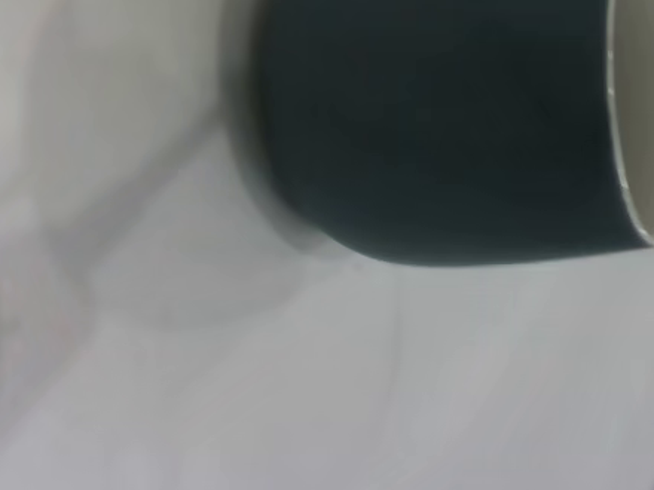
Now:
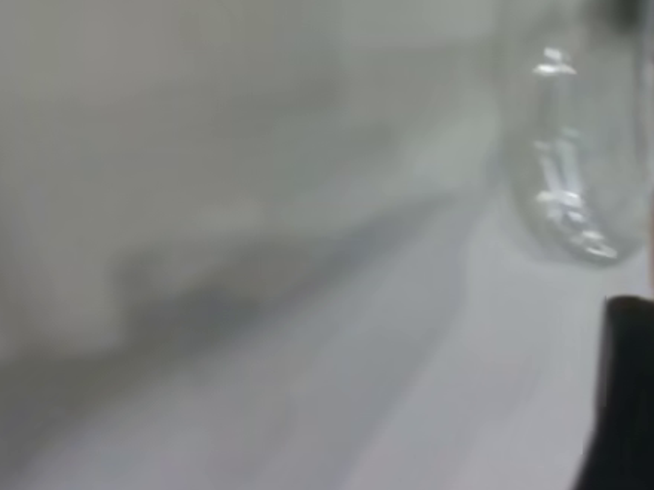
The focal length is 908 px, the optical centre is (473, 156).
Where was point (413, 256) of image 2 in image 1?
out of view
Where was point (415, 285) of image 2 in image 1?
out of view
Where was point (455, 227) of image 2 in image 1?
out of view
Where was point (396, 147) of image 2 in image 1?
out of view
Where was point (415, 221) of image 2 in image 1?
out of view
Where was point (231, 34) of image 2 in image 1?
out of view
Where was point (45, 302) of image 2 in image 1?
out of view
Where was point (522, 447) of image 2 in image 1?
out of view
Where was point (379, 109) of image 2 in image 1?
out of view
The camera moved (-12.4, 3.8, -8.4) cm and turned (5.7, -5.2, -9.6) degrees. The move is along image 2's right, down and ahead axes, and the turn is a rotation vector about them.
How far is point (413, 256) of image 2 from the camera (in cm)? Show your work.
Same point in image 1: out of view, so can't triangulate
Estimated depth ~ 15.2 cm
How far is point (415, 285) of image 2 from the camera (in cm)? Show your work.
Same point in image 1: out of view, so can't triangulate
Estimated depth ~ 15.3 cm
